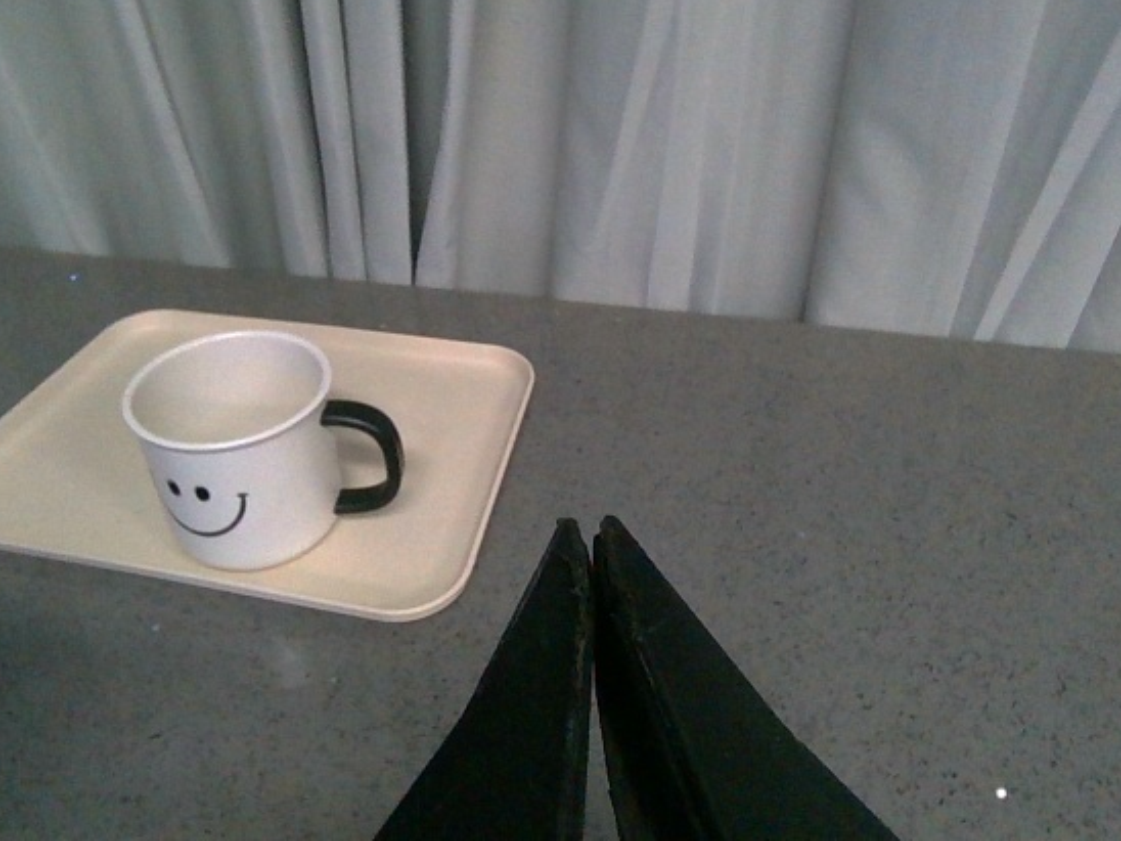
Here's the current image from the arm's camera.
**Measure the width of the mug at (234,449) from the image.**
8.9 cm

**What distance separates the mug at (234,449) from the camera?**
34.2 cm

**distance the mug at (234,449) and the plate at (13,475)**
21.1 cm

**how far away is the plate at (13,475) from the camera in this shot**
46.2 cm

